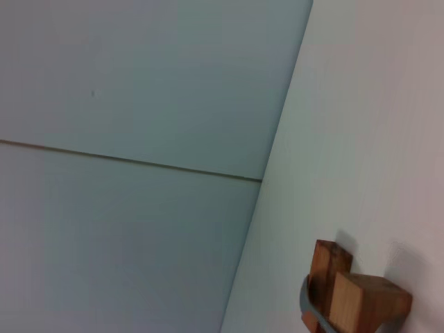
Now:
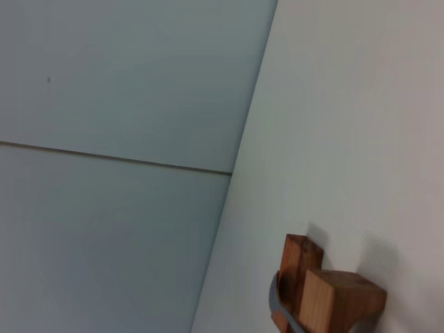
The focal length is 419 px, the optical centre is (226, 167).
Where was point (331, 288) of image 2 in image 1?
[360, 290]
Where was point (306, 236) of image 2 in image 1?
[336, 242]
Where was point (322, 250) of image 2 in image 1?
[351, 255]
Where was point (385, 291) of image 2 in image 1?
[411, 295]
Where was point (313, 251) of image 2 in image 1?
[342, 256]
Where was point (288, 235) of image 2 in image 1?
[318, 241]
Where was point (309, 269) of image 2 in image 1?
[339, 272]
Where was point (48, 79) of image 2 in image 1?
[93, 91]
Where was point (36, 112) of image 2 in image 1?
[81, 122]
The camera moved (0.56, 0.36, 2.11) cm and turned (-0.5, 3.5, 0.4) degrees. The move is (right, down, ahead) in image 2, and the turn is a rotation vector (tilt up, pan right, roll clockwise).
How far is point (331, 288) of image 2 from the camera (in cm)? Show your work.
Match in image 1: (360, 290)
Lens distortion: small
Corrected for the turn = (360, 290) rotated by (0.5, -3.5, -0.4) degrees = (333, 283)
Disparity in y = 283 - 288 = -5 px, too small to triangulate
Depth ~ 19.6 cm
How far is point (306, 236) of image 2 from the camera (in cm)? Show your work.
Match in image 1: (336, 242)
Lens distortion: small
Corrected for the turn = (336, 242) rotated by (0.5, -3.5, -0.4) degrees = (309, 237)
Disparity in x = 309 - 306 = 3 px, too small to triangulate
Depth ~ 29.2 cm
